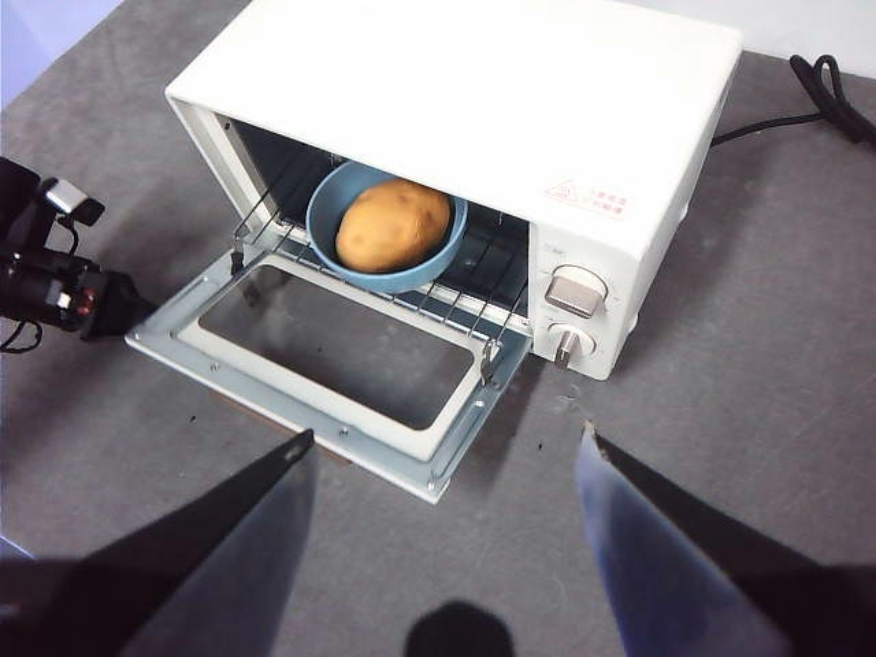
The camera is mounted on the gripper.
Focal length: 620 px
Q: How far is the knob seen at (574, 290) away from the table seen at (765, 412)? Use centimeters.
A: 22.7 centimeters.
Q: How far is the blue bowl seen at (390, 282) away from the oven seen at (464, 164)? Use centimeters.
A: 9.5 centimeters.
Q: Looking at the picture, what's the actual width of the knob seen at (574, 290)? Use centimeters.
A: 3.5 centimeters.
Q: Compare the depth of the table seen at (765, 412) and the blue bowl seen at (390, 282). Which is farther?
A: The table.
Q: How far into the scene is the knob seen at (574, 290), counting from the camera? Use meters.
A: 0.386 meters.
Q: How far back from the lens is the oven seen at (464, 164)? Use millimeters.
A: 381 millimeters.
